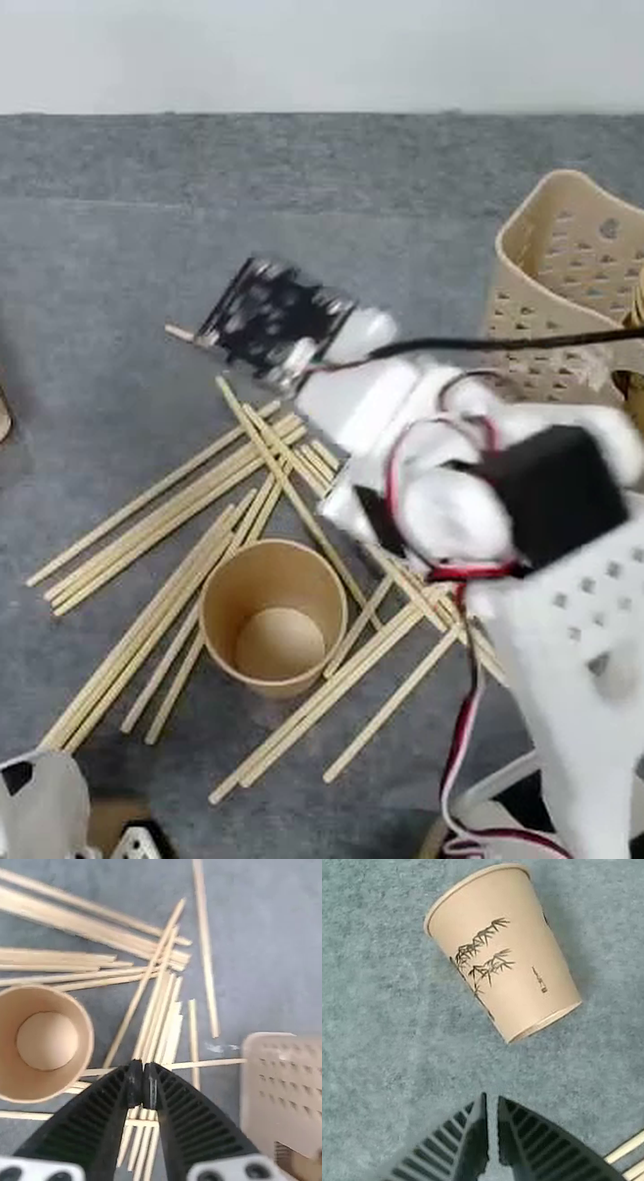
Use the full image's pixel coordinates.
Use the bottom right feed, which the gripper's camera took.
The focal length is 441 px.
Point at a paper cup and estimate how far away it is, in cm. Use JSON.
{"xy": [502, 949], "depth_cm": 24.4}
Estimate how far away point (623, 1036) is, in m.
0.289
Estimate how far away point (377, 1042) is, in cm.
31.3
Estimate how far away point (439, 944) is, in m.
0.268
